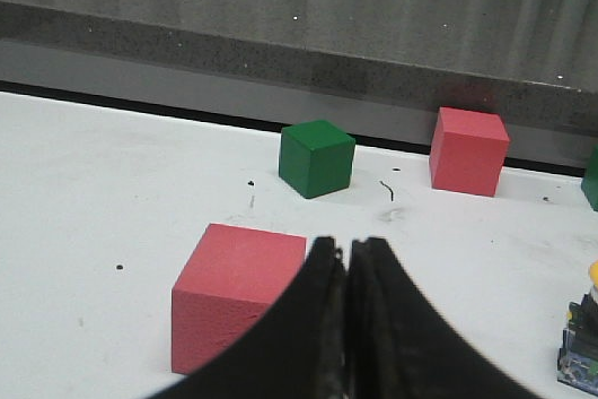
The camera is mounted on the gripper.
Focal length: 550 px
How wide is the green cube at pixel (x=316, y=158), for grasping purposes, in centimeters?
approx. 7cm
Depth to the green cube at pixel (x=316, y=158), please. I need it in centimeters.
approx. 46cm
Depth to the pink cube at pixel (x=235, y=294), please. I need it in centimeters.
approx. 27cm
